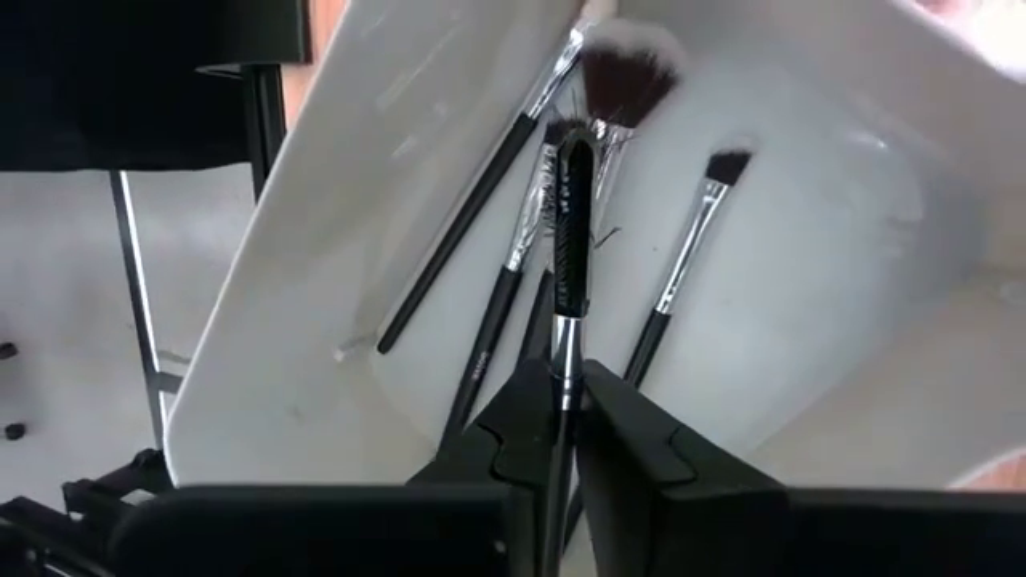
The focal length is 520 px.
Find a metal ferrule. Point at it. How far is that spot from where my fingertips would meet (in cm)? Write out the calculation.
Where the fingertips would meet: pixel (563, 381), depth ≈ 10.9 cm
Metal ferrule: pixel (714, 189), depth ≈ 14.5 cm
Forward = object depth − fingertip depth = 14.5 − 10.9 = 3.6 cm
Right of the fingertips ≈ 4.6 cm
Down from the fingertips ≈ -4.7 cm
Total distance = √(forward² + right² + down²) = √(3.6² + 4.6² + (-4.7)²) = 7.5 cm
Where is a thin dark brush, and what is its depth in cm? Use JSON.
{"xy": [728, 162], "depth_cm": 14.2}
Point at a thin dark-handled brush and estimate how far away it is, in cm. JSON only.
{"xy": [565, 366], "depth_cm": 9.1}
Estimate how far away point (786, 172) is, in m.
0.138
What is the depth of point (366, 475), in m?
0.170
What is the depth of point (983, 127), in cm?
12.1
